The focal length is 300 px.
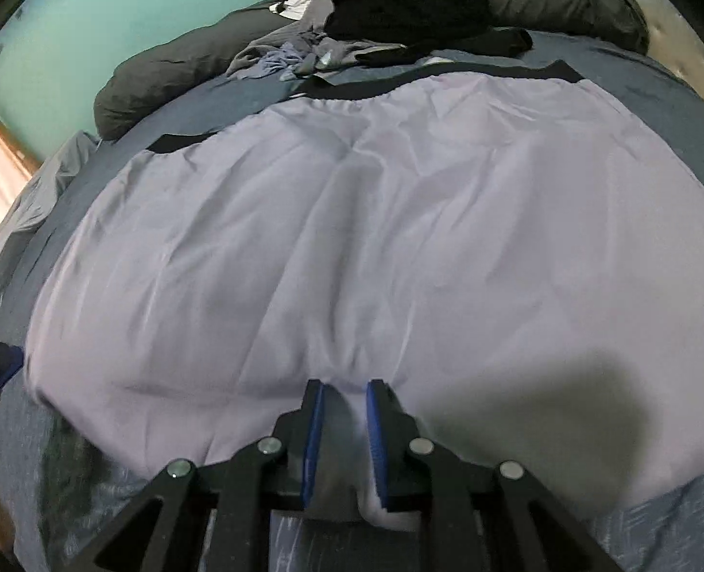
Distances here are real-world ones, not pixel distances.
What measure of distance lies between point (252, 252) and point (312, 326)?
0.046m

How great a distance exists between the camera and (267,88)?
0.361 m

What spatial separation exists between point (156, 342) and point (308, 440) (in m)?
0.091

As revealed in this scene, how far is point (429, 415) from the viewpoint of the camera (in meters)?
0.093

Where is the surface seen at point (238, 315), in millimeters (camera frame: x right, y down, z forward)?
(-48, 12, 119)

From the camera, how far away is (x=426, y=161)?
139mm

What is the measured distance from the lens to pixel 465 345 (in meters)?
0.098

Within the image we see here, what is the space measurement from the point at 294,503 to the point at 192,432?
0.230ft

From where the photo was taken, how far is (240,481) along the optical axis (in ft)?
0.187

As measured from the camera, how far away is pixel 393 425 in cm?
8.1

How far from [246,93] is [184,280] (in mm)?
406

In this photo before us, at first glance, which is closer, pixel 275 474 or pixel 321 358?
pixel 275 474

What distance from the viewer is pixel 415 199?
133 mm

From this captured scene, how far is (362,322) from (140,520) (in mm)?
100

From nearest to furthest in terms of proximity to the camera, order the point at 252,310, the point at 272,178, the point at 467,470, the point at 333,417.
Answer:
the point at 467,470
the point at 333,417
the point at 252,310
the point at 272,178

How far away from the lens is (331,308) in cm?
11.8

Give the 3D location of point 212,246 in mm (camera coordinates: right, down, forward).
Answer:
(-69, -21, 136)

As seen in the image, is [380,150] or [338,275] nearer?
[338,275]

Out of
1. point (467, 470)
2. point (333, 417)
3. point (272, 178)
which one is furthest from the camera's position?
point (272, 178)

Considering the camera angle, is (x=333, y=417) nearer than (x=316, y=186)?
Yes

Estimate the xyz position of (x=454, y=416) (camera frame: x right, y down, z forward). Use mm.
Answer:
(35, 43, 89)

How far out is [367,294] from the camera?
0.390 ft

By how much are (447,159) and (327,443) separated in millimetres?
139
